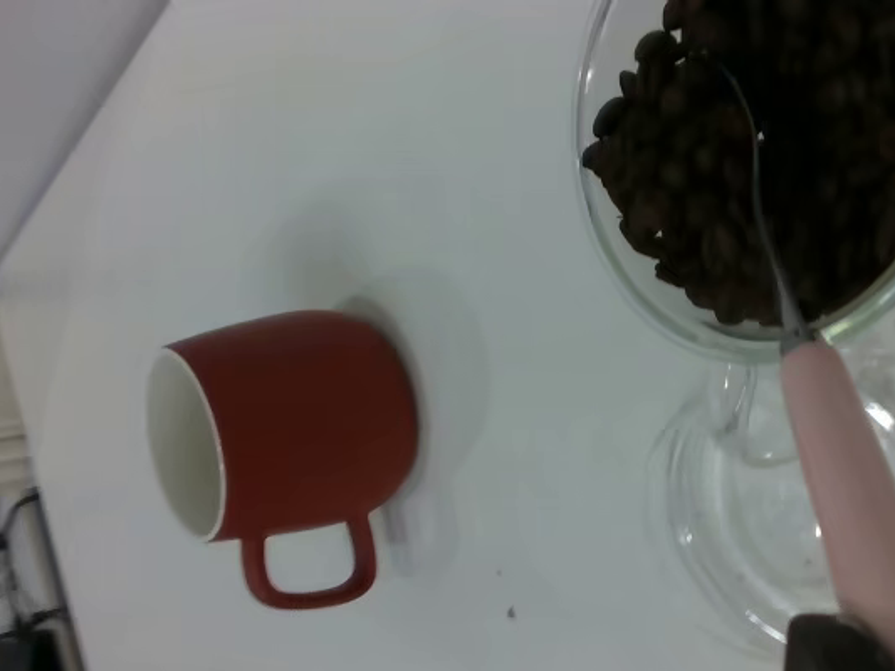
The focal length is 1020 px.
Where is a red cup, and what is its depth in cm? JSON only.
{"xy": [281, 415], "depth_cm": 38.2}
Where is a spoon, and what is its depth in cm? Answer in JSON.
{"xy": [885, 582], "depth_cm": 12.1}
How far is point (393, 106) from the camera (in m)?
0.397
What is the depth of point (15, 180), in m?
0.735
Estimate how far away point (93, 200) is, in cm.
68.2
